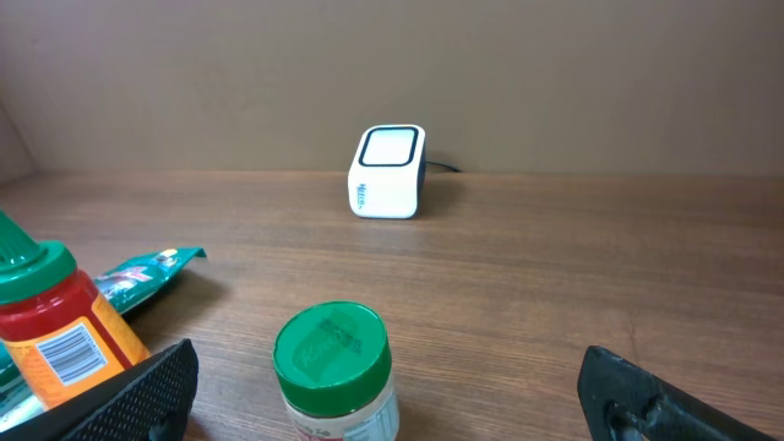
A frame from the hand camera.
the green packet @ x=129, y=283 is the destination; in depth from the camera, the barcode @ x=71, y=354 goes farther
To line up with the gripper, the green packet must be moved to the right in this image.
In image coordinates, the gripper lies on the following side of the barcode: right.
Along the image's vertical axis, the green packet is displaced from the jar lid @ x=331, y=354 in this direction: up.
